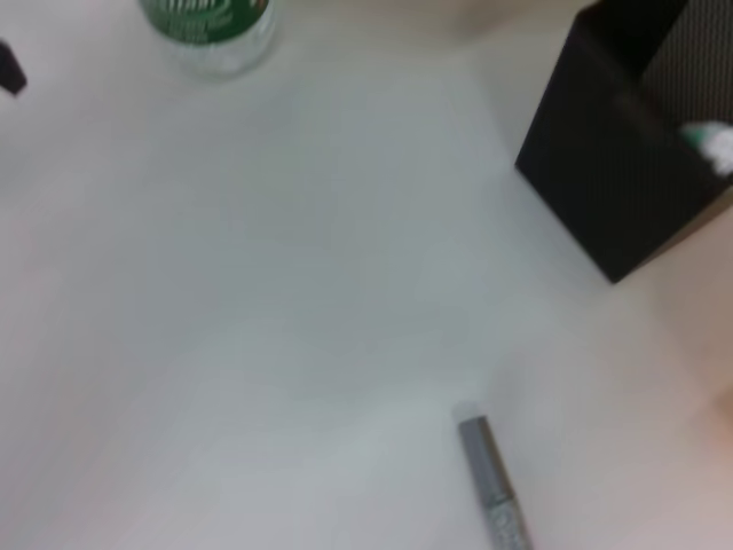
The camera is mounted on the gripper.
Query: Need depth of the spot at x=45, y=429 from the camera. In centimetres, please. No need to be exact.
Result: roughly 29 cm
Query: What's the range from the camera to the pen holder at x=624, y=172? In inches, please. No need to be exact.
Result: roughly 9 in
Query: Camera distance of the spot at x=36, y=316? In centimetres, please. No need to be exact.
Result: roughly 30 cm
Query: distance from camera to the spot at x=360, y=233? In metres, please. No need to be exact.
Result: roughly 0.31 m
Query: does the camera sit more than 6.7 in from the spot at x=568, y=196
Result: yes
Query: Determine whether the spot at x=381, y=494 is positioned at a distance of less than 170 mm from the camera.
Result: no
